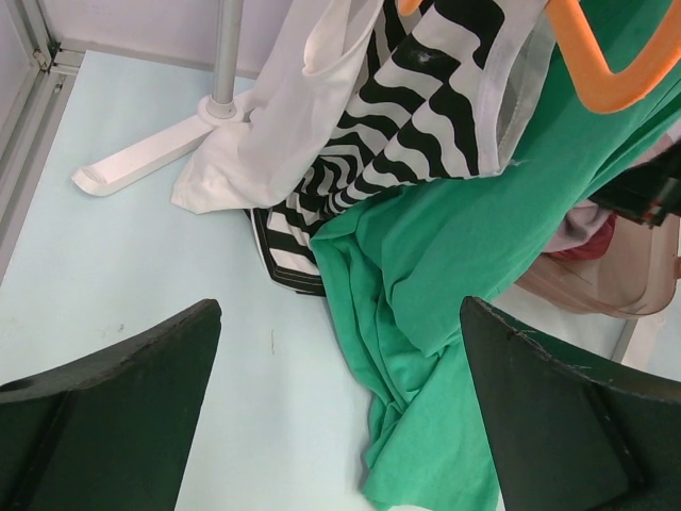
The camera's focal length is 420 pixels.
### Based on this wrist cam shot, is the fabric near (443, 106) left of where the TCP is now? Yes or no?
no

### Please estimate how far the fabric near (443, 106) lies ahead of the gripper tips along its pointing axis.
140 mm

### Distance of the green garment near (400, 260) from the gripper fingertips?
228 mm

